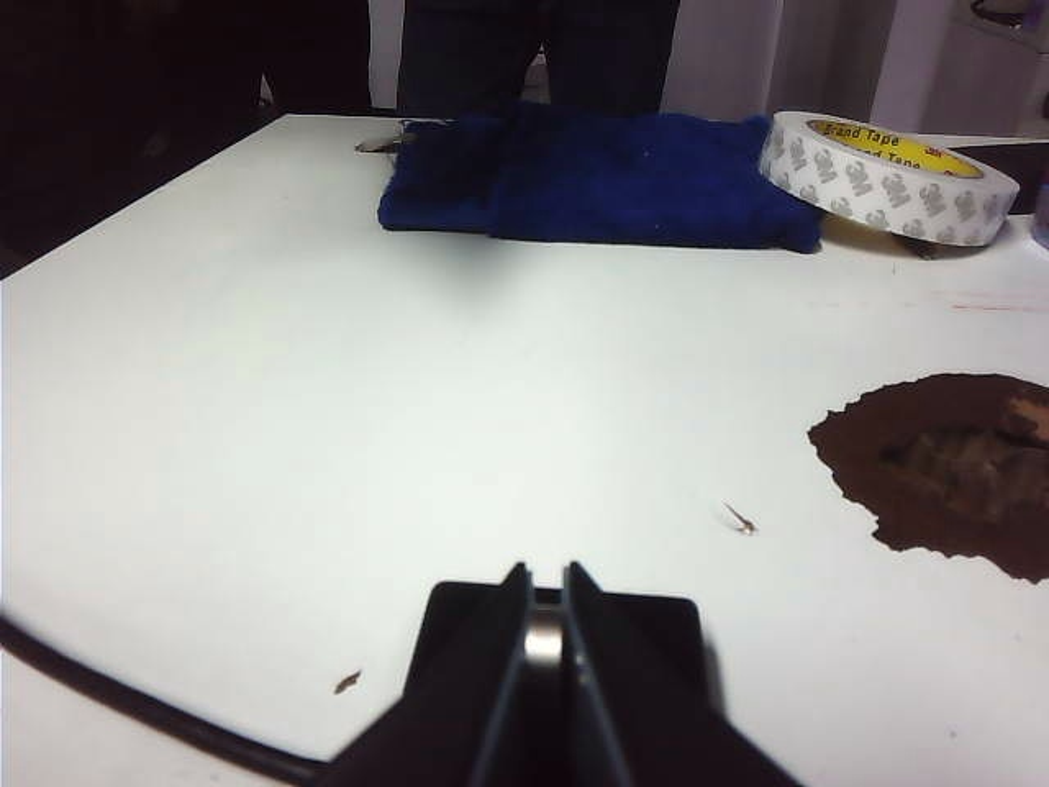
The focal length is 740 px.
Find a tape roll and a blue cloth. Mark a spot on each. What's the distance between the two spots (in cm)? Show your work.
Tape roll: at (892, 172), depth ≈ 30.2 cm
Blue cloth: at (590, 199), depth ≈ 33.9 cm
Difference across the image ≈ 11.9 cm
Depth difference = 33.9 − 30.2 = 3.7 cm
Straight-line distance = √(difference across the image² + depth difference²) = √(11.9² + 3.7²) = 12.5 cm
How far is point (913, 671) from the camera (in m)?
0.15
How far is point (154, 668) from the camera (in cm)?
14.9
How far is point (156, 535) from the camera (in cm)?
17.9
